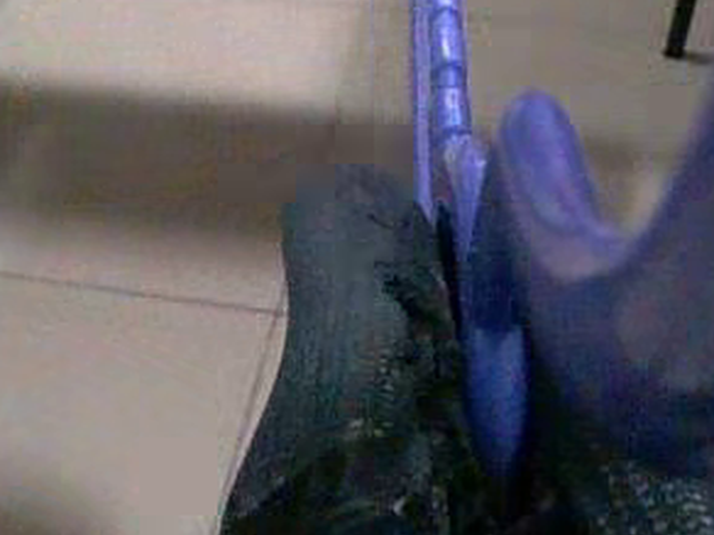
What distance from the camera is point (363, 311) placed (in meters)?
0.07

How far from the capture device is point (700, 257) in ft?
0.22

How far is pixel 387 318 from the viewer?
0.239 feet

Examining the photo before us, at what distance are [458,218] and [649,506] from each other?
0.04 m

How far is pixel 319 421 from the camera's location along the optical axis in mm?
65

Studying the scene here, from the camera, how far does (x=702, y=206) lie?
0.222ft

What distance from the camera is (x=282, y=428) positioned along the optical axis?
0.07 m

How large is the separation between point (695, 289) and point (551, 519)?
0.059 ft

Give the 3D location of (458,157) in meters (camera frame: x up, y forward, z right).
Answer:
(0.012, 0.111, 0.011)

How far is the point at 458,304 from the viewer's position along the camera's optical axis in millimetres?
82

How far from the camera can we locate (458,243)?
0.09 meters

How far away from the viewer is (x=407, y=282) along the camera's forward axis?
7.6 cm

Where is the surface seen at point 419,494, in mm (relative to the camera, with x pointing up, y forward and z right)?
(-14, 62, 4)

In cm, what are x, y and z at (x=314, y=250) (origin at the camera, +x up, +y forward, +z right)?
(0.2, 8.2, -0.3)
